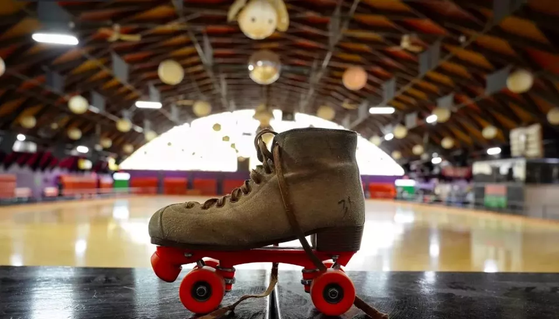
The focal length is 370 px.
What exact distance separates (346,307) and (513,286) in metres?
0.85

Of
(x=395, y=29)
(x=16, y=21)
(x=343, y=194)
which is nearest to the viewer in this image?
(x=343, y=194)

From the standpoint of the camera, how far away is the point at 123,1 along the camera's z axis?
7.59 meters

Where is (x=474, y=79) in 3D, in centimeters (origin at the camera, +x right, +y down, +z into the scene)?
(518, -214, 974)

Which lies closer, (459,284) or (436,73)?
(459,284)

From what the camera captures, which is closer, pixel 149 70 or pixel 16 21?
pixel 16 21

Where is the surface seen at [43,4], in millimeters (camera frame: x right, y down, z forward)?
(-4075, -2672, 6305)

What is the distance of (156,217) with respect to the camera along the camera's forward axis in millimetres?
983

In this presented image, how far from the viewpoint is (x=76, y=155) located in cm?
1748

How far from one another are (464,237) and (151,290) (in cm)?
436

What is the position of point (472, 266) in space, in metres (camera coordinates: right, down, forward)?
(1.39, 0.77, 2.63)

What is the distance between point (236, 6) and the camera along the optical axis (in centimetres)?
445

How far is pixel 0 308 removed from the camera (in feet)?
3.43

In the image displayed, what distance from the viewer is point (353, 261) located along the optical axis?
2768 mm

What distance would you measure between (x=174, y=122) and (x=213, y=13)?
9804 millimetres

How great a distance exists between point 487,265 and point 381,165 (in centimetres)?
1733

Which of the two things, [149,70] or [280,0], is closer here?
[280,0]

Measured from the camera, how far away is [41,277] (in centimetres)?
143

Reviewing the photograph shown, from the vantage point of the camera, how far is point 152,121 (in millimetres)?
18203

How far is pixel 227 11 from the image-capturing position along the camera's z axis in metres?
8.20

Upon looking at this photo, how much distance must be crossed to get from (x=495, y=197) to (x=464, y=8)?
8.24 m

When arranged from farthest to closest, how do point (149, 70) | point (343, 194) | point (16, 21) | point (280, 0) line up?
point (149, 70), point (16, 21), point (280, 0), point (343, 194)

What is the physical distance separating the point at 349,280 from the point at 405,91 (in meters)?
13.1
